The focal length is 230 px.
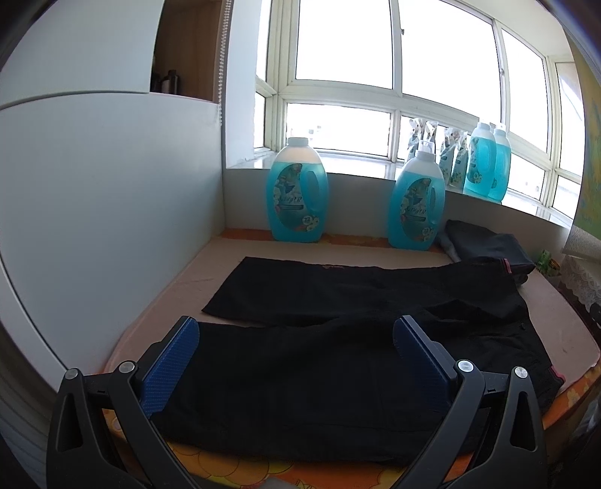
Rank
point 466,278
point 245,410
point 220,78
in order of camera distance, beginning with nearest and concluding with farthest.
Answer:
point 245,410 → point 466,278 → point 220,78

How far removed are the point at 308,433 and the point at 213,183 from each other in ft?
2.010

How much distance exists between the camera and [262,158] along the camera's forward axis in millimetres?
870

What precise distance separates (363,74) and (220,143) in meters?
1.040

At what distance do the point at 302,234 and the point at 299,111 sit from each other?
98.2cm

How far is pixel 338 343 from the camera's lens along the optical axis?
29.4cm

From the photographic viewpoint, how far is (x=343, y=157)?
1.176 metres

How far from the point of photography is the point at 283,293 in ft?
1.371

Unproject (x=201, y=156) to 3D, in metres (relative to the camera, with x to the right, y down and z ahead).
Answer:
(-0.236, -0.234, 0.511)

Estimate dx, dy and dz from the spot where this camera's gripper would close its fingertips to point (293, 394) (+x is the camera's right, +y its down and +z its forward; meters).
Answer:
(-0.003, 0.133, 0.102)

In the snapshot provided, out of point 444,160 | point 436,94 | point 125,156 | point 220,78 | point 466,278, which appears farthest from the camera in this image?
point 436,94

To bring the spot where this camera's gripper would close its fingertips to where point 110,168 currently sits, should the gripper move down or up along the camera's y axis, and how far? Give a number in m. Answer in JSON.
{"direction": "up", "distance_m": 0.155}

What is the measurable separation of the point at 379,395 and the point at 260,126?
128.2 cm

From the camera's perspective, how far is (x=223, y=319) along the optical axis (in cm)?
35.2

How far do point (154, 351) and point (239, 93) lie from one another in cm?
79.1

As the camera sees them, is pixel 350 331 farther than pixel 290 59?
No

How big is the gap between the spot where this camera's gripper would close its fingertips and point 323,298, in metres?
0.283

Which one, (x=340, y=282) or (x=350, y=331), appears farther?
(x=340, y=282)

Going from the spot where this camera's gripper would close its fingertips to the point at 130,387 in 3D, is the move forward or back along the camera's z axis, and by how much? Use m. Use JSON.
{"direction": "back", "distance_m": 0.078}

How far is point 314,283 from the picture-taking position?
1.467 ft

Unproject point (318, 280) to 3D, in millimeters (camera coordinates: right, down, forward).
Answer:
(45, 60, 456)

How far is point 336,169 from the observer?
68.0 cm

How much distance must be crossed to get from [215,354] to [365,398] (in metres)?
0.201

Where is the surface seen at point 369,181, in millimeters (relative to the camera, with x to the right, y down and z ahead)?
(206, -193, 608)

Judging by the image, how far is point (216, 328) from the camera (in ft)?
1.054

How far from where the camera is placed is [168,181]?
39.8cm
